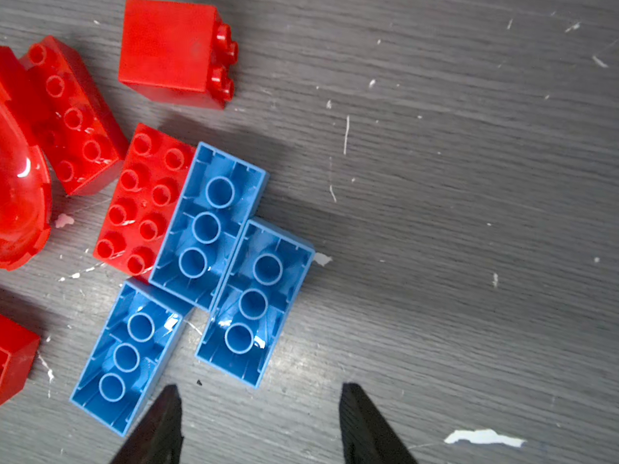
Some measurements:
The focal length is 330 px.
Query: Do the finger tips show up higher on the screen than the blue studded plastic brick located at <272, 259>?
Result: Nope
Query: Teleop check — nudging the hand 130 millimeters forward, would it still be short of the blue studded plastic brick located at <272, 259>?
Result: Nope
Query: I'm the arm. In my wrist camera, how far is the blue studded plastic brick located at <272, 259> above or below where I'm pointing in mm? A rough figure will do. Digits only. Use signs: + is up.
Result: +9
